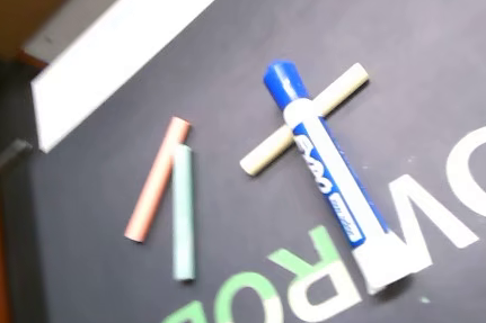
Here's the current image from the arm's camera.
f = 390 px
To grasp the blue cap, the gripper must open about 17 mm.
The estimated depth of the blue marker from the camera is 159 mm.
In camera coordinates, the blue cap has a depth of 193 mm.
